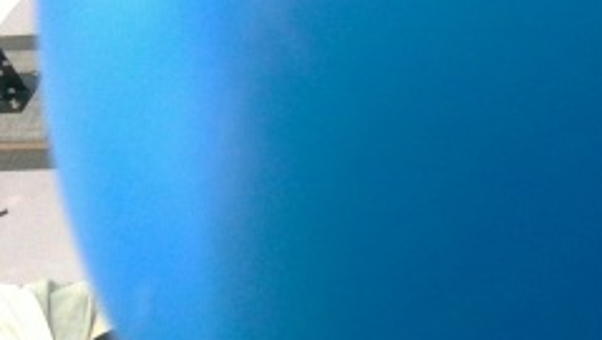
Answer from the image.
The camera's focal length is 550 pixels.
- Find the distance between the spot at pixel 74,290 and the spot at pixel 434,159. [cm]
= 46
- Find the distance between the spot at pixel 54,290 and the spot at pixel 26,23. [cm]
= 145
- Find the distance between the spot at pixel 56,245 and the spot at pixel 36,162. [cm]
= 27
